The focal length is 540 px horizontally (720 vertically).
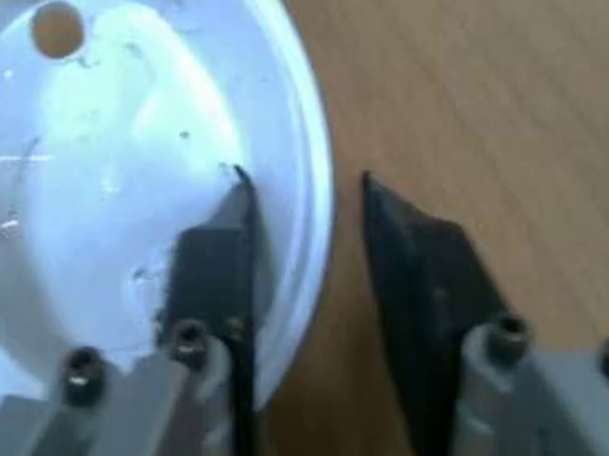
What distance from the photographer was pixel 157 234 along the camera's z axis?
134 mm

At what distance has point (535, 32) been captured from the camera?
0.512ft

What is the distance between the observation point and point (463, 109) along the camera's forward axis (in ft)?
0.48

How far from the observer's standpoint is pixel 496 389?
91 millimetres

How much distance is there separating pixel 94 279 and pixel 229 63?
0.182 ft

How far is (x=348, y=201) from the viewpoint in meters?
0.14

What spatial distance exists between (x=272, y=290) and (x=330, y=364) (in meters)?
0.02

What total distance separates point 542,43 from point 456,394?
9.0cm

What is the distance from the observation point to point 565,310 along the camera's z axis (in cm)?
12.4

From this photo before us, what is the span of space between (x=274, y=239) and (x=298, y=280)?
1.1 centimetres

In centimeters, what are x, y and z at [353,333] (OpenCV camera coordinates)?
(1.1, 1.9, 13.0)

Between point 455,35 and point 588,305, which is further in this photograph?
point 455,35

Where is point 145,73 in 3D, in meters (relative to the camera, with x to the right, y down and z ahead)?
(-0.044, -0.032, 0.142)

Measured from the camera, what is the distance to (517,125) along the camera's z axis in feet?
0.47

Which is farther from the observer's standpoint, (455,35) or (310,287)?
(455,35)

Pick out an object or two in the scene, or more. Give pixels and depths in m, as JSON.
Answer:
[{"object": "white round lid", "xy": [71, 188], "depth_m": 0.134}]

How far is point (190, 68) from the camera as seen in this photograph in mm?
144
